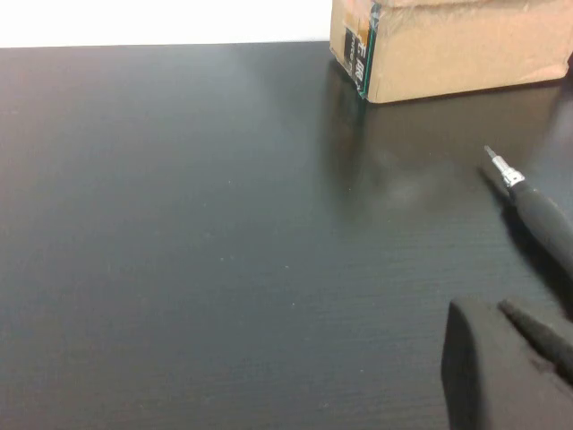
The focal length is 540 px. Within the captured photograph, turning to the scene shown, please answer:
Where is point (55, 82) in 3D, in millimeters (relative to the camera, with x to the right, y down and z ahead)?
(-200, -127, 483)

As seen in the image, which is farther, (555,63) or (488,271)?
(555,63)

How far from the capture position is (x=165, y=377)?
258 millimetres

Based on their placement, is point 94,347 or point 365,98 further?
point 365,98

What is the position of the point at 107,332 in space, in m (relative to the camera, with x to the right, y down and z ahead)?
(-0.089, 0.054, 0.277)

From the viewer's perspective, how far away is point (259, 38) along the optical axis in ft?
1.846

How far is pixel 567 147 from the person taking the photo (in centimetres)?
42.5

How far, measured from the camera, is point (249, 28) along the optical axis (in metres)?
0.555

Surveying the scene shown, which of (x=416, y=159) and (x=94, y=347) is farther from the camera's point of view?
(x=416, y=159)

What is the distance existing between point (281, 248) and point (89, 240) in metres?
0.116

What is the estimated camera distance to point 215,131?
0.428 meters

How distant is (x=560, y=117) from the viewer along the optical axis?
0.461m

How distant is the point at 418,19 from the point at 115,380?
0.341m

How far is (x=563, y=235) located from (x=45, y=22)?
49.3cm

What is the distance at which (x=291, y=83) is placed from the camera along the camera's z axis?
0.496 meters

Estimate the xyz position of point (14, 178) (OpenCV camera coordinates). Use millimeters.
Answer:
(-183, -33, 374)

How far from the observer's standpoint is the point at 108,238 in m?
0.330

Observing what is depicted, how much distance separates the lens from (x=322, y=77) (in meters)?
0.508

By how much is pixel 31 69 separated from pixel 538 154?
0.443 m

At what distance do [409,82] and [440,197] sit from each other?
13.6cm

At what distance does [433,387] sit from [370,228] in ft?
0.376
